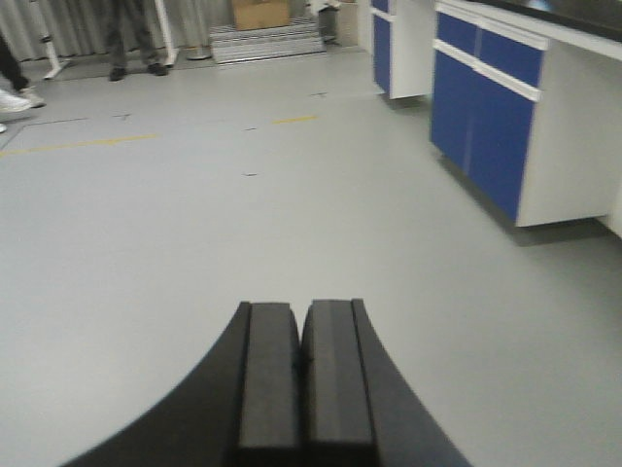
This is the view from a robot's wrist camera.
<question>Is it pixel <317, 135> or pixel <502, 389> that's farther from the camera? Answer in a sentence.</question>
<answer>Out of pixel <317, 135> and pixel <502, 389>, the one further from the camera is pixel <317, 135>.</answer>
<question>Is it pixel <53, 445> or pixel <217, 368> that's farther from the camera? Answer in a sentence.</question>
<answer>Out of pixel <53, 445> and pixel <217, 368>, the one further from the camera is pixel <53, 445>.</answer>
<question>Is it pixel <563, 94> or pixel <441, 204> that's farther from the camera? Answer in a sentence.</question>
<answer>Out of pixel <563, 94> and pixel <441, 204>, the one further from the camera is pixel <441, 204>.</answer>
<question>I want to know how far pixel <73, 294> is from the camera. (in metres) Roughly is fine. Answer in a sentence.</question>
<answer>The range from the camera to pixel <73, 294> is 1.6 metres.</answer>
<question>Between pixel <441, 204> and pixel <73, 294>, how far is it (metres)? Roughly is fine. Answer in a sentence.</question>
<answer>Measured point to point, pixel <73, 294> and pixel <441, 204> are 1.4 metres apart.</answer>
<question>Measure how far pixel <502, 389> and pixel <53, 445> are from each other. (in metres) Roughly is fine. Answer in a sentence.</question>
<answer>Measured in 3D, the distance from pixel <502, 389> to pixel <53, 445> is 1.0 metres.</answer>
